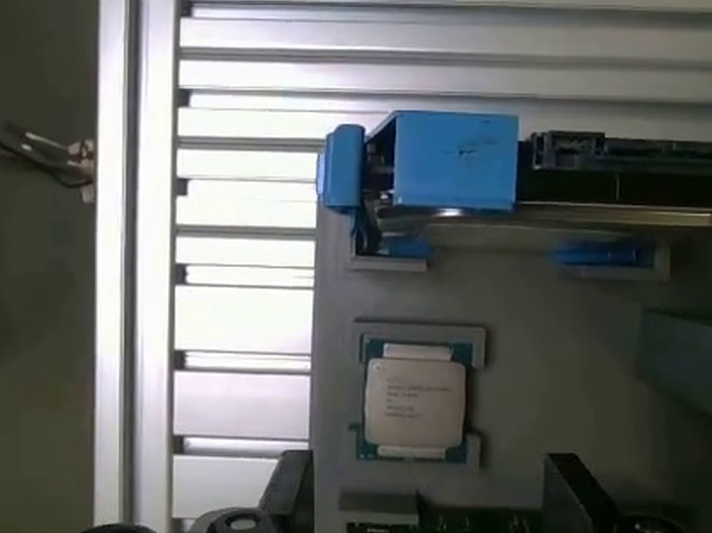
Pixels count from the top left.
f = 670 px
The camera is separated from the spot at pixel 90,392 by 114.1 cm.
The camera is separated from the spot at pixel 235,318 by 30.7 cm.
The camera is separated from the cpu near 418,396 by 28.2 cm.
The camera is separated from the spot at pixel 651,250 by 25.5 cm.
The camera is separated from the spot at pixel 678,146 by 14.4 cm.
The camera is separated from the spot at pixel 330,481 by 29.7 cm.
